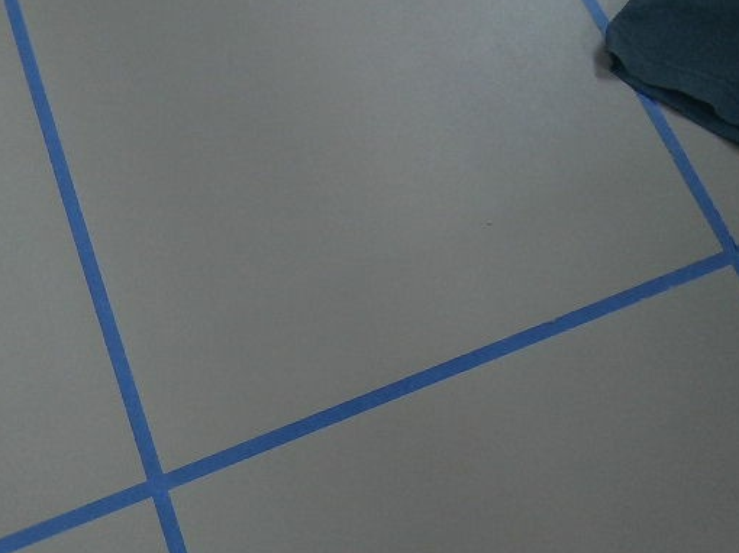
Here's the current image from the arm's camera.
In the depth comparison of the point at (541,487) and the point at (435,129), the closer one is the point at (541,487).
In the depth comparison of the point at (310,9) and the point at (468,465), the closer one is the point at (468,465).
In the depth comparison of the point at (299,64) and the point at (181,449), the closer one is the point at (181,449).
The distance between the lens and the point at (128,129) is 18.4 inches.
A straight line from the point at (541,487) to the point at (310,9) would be 14.5 inches long.
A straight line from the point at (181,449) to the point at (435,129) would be 10.8 inches long.
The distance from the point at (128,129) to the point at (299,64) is 5.1 inches.
